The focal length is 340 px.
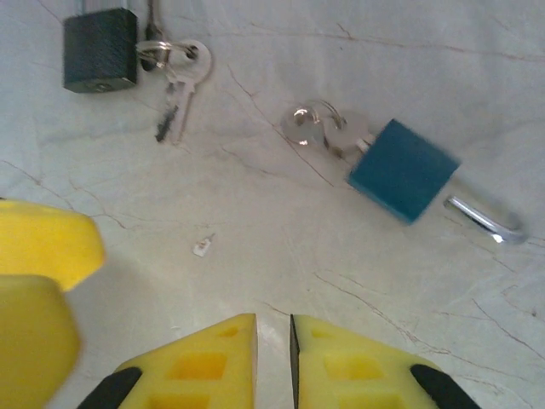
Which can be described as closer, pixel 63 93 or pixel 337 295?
pixel 337 295

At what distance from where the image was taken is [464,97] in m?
0.105

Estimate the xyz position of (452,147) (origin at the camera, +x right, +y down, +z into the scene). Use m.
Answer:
(0.058, -0.018, 0.106)

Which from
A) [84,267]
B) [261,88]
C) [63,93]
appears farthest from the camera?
[63,93]

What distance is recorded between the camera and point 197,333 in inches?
3.08

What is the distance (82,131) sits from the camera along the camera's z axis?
147 millimetres

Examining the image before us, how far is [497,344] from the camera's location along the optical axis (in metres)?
0.102

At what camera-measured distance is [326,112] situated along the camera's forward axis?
0.383ft

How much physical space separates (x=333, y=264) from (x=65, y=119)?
133 millimetres

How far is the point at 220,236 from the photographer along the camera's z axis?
12.8cm

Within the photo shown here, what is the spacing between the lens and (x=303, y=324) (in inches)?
3.30

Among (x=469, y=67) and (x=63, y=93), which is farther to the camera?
(x=63, y=93)

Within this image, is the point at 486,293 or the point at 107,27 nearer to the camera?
the point at 486,293

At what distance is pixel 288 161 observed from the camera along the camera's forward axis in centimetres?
12.1

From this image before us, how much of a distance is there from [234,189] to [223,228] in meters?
0.016

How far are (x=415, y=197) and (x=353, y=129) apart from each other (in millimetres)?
32

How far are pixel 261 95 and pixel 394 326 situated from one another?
9.3cm

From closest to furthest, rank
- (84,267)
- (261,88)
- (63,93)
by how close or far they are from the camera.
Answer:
(84,267), (261,88), (63,93)

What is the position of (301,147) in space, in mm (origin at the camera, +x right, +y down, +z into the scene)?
(12, -21, 119)

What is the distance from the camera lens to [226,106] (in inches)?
5.01

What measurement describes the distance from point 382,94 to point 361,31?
0.023 meters

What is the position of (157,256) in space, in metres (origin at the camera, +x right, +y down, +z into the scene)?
(-0.045, 0.021, 0.136)

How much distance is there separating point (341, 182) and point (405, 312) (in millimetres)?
48
